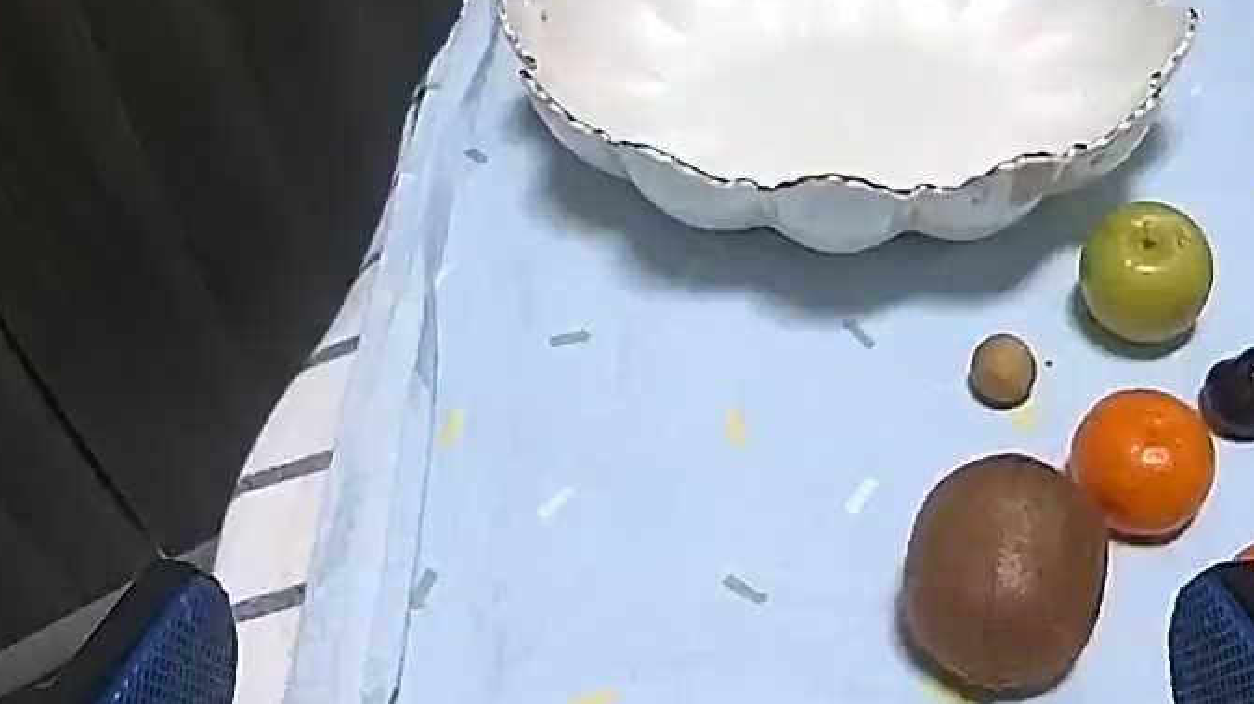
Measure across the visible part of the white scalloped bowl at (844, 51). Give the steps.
Physical size ~ 27.2 cm
Edge pixels: (523, 71), (1186, 9)
Apparent size = sqrt((1186 - 523)**2 + (71 - 9)**2) = 666 px
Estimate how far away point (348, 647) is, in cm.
31.3
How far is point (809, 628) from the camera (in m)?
0.31
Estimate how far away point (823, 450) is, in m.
0.36
